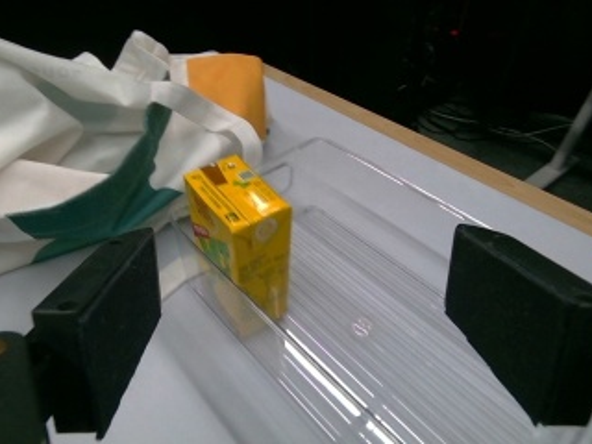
Find the depth of the carton. Reply in plain English. -> The depth of the carton is 22.3 cm.
